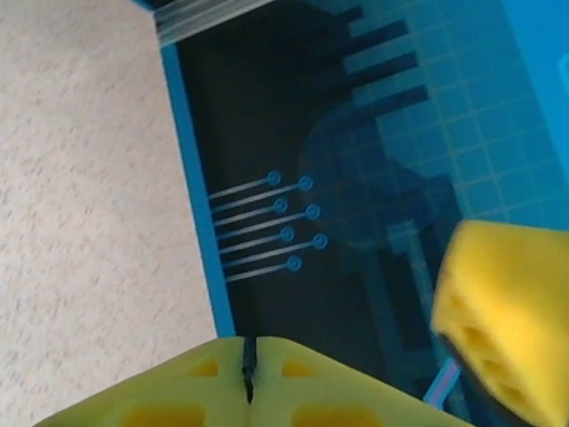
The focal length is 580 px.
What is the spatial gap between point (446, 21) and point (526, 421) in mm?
593

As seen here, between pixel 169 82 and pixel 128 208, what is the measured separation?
0.811ft

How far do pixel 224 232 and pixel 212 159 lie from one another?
0.326 ft

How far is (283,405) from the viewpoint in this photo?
0.071 meters

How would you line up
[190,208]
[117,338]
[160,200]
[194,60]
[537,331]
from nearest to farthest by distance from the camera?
[537,331] < [117,338] < [160,200] < [190,208] < [194,60]

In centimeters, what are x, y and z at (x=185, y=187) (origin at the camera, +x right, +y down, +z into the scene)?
(-12.1, -3.2, 70.1)

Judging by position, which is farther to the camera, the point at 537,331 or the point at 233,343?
the point at 537,331

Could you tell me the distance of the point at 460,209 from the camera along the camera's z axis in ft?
2.169

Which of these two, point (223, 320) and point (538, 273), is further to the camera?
point (223, 320)

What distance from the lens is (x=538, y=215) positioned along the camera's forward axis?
0.633 meters

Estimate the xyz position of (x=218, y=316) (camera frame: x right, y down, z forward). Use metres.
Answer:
(-0.082, 0.124, 0.713)

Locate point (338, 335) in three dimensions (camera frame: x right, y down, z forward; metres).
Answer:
(0.062, 0.142, 0.703)

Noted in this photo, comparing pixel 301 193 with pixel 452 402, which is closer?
pixel 452 402

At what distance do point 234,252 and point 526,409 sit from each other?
0.608m

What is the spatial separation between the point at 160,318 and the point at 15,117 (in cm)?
24.4

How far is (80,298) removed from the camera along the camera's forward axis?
1.576ft

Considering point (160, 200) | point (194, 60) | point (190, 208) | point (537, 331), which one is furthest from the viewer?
point (194, 60)

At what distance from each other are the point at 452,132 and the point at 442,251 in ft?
0.442

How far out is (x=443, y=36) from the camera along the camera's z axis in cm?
67.3

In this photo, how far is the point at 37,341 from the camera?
42.4 cm

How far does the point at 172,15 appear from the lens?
0.767 meters

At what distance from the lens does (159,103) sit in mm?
694

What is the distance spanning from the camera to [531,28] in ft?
2.100
